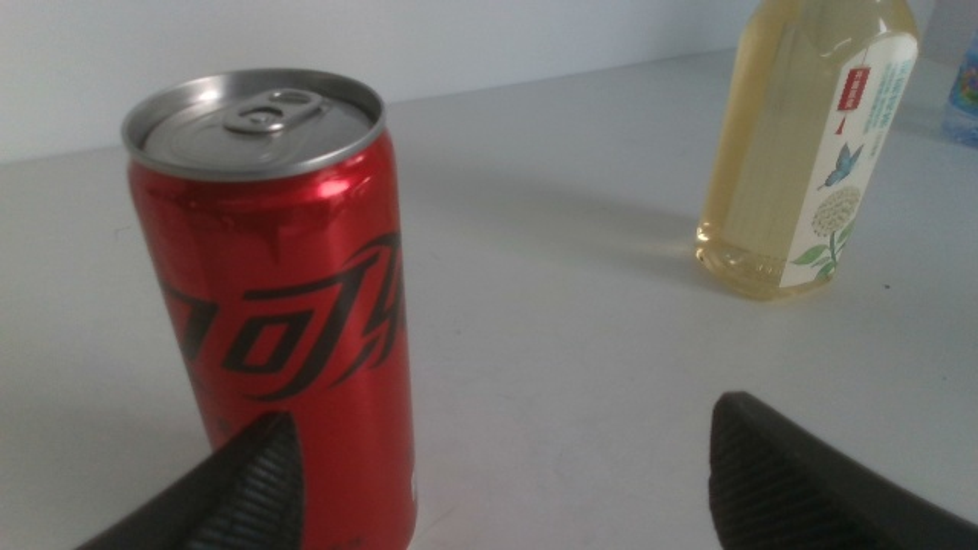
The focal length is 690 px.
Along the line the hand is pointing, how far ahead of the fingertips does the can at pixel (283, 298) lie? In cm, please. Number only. 2.6
